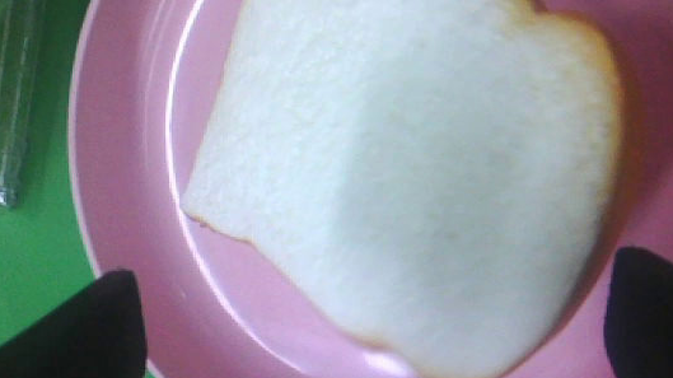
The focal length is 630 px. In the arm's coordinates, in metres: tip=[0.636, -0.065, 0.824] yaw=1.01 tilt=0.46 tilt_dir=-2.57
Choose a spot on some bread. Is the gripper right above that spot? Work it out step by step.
Bread: at (415, 131)
Spot straight below the gripper: (447, 220)
Offset right in the picture ≈ -0.010 m
Offset up in the picture ≈ 0.024 m
Picture right, in the arm's axes = (cos(yaw), sin(yaw)) = (cos(1.01), sin(1.01)) = (0.532, 0.847)
Picture up, in the arm's axes = (-sin(yaw), cos(yaw)) = (-0.847, 0.532)
Move = offset right × picture right + offset up × picture up = -0.010 × (0.532, 0.847) + 0.024 × (-0.847, 0.532) = (-0.026, 0.004) m
Target = tip + move = (0.636, -0.065) + (-0.026, 0.004) = (0.610, -0.061) m
Length of the move = √((-0.026)² + 0.004²) = 0.026 m
Lined up (within 0.02 m)? 0.026 ≥ 0.02, so no
